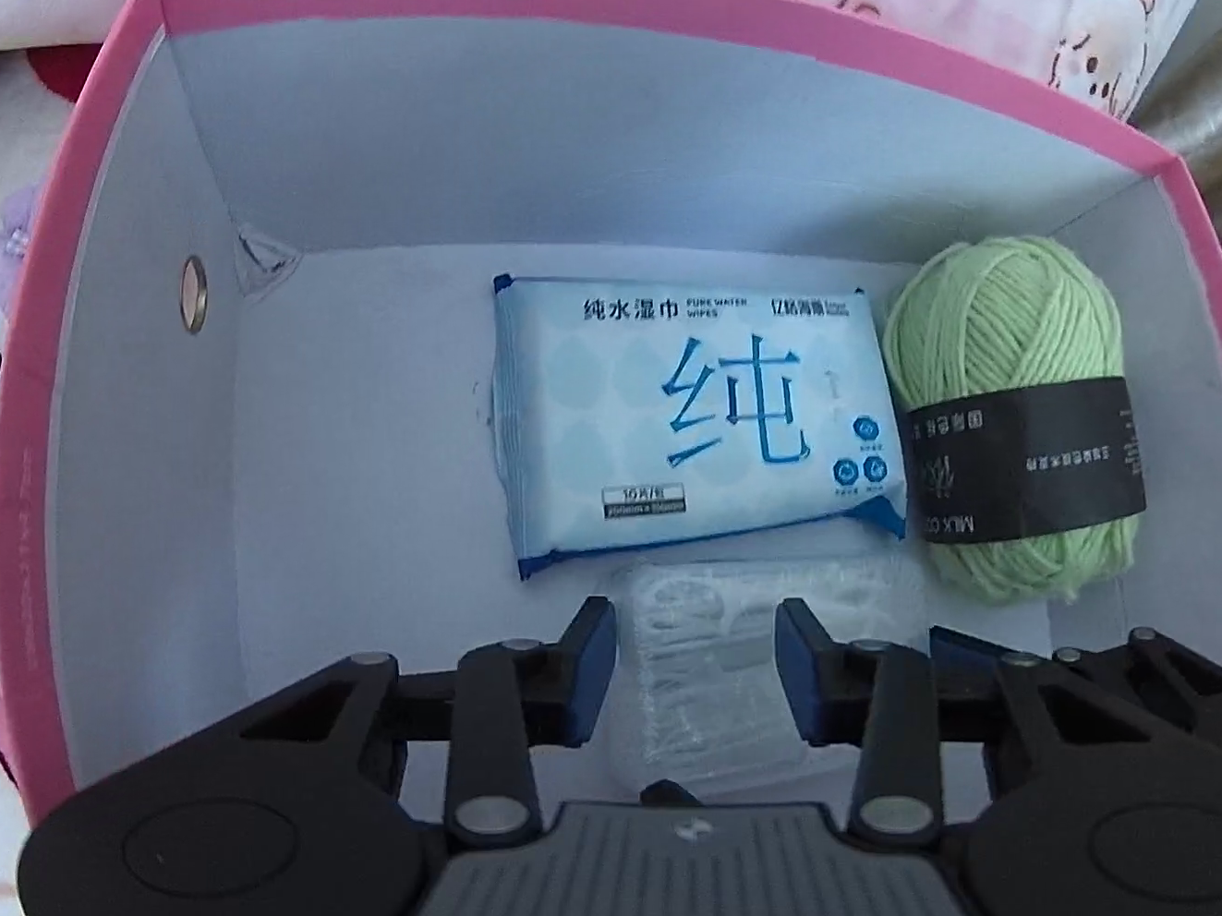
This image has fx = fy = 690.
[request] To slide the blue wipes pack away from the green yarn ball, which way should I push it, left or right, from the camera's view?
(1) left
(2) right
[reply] (1)
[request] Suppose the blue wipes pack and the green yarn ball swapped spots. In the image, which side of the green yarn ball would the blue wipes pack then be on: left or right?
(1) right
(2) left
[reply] (1)
